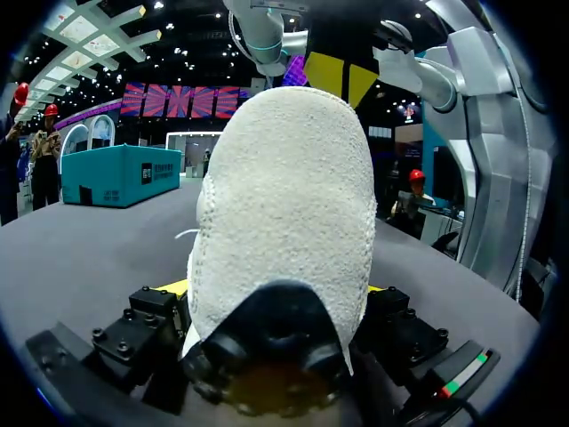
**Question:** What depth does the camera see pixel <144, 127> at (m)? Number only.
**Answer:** 4.066

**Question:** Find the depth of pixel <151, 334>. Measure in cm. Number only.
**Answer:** 4.2

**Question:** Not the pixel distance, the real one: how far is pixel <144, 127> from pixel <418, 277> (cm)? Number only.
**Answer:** 619.7

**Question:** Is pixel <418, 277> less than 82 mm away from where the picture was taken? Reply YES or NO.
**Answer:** NO

